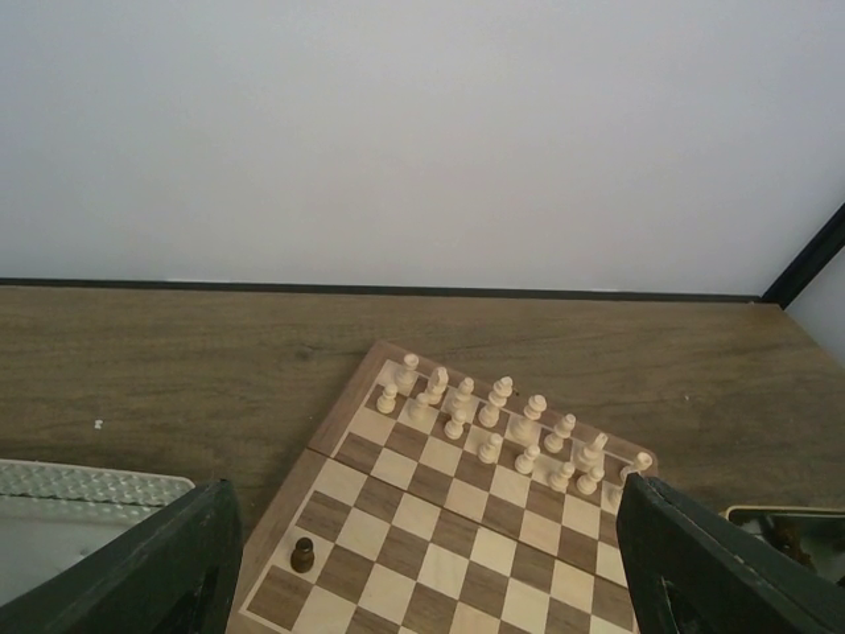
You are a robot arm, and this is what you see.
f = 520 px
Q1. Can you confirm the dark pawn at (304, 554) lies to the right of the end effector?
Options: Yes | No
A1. No

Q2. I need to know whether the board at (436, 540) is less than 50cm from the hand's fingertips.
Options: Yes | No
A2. Yes

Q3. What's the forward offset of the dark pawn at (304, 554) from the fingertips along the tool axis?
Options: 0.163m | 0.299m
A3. 0.163m

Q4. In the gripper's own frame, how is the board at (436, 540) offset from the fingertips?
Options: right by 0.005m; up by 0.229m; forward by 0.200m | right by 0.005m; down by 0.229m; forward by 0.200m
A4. right by 0.005m; down by 0.229m; forward by 0.200m

